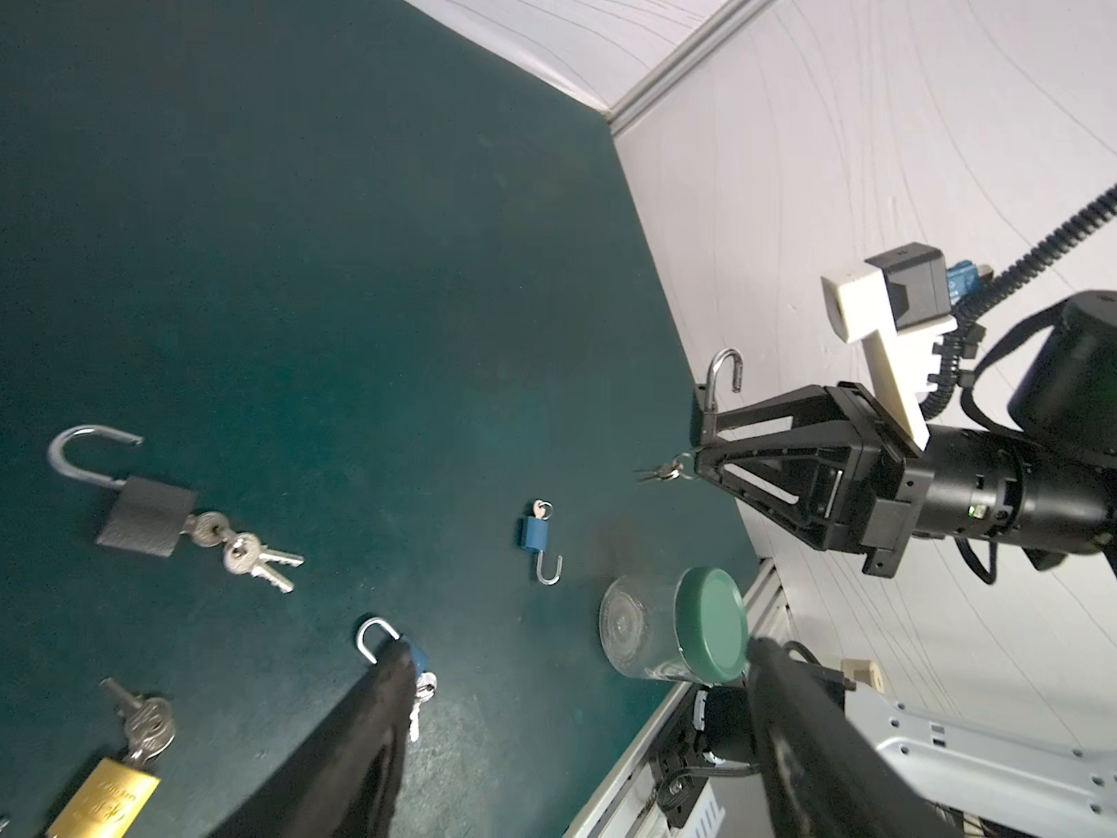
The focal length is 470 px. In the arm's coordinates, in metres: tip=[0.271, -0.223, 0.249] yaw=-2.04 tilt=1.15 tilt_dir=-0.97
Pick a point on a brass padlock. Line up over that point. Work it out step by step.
Brass padlock: pixel (106, 804)
Going straight down, the gripper lands at: (230, 663)
Error right in the picture ≈ -0.033 m
Error up in the picture ≈ -0.048 m
Picture right, in the arm's axes = (cos(yaw), sin(yaw)) = (cos(-2.04), sin(-2.04)) = (-0.452, -0.892)
Picture up, in the arm's axes = (-sin(yaw), cos(yaw)) = (0.892, -0.452)
Move = error right × picture right + error up × picture up = -0.033 × (-0.452, -0.892) + (-0.048) × (0.892, -0.452) = (-0.028, 0.051) m
New position = tip + move = (0.271, -0.223) + (-0.028, 0.051) = (0.243, -0.172) m
Distance to move = √((-0.028)² + 0.051²) = 0.058 m
Lined up before the move (within 0.02 m)? 0.058 ≥ 0.02, so no
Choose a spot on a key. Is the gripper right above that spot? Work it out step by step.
Key: pixel (250, 554)
Going straight down, the gripper lands at: (230, 663)
Error right in the picture ≈ -0.005 m, ignoring height (the point only appears right of the landing spot because of the viewpoint)
Error up in the picture ≈ 0.050 m
Picture right, in the arm's axes = (cos(yaw), sin(yaw)) = (cos(-2.04), sin(-2.04)) = (-0.452, -0.892)
Picture up, in the arm's axes = (-sin(yaw), cos(yaw)) = (0.892, -0.452)
Move = error right × picture right + error up × picture up = -0.005 × (-0.452, -0.892) + 0.050 × (0.892, -0.452) = (0.047, -0.018) m
New position = tip + move = (0.271, -0.223) + (0.047, -0.018) = (0.318, -0.241) m
Distance to move = √(0.047² + (-0.018)²) = 0.050 m
Lined up (within 0.02 m)? 0.050 ≥ 0.02, so no
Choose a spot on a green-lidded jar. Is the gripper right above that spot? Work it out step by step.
Green-lidded jar: pixel (674, 630)
Going straight down, the gripper lands at: (230, 663)
Error right in the picture ≈ 0.278 m
Error up in the picture ≈ 0.018 m
Picture right, in the arm's axes = (cos(yaw), sin(yaw)) = (cos(-2.04), sin(-2.04)) = (-0.452, -0.892)
Picture up, in the arm's axes = (-sin(yaw), cos(yaw)) = (0.892, -0.452)
Move = error right × picture right + error up × picture up = 0.278 × (-0.452, -0.892) + 0.018 × (0.892, -0.452) = (-0.110, -0.256) m
New position = tip + move = (0.271, -0.223) + (-0.110, -0.256) = (0.161, -0.479) m
Distance to move = √((-0.110)² + (-0.256)²) = 0.279 m
Lined up (within 0.02 m)? 0.279 ≥ 0.02, so no
